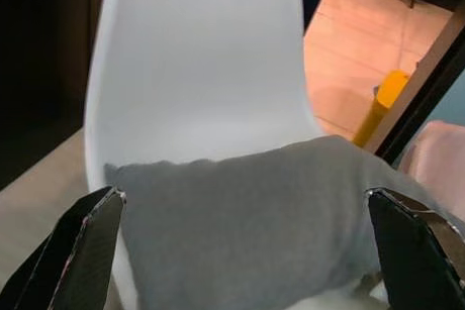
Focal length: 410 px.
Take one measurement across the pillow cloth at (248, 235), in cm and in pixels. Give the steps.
Real size: about 36.6 cm
Edges: (130, 263), (427, 195)
Apparent size = sqrt((427 - 130)^2 + (263 - 195)^2) = 305 px
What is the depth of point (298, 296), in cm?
41.8
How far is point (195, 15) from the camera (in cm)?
58.2
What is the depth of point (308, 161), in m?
0.548
